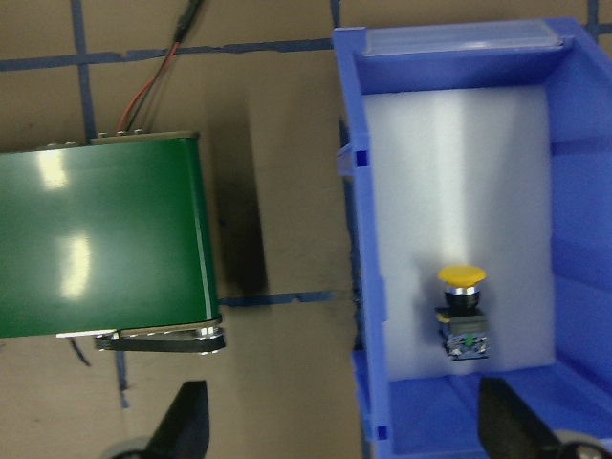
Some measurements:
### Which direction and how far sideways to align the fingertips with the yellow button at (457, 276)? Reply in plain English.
About 0.12 m right, I think.

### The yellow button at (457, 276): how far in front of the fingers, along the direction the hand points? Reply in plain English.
Estimated 0.23 m.

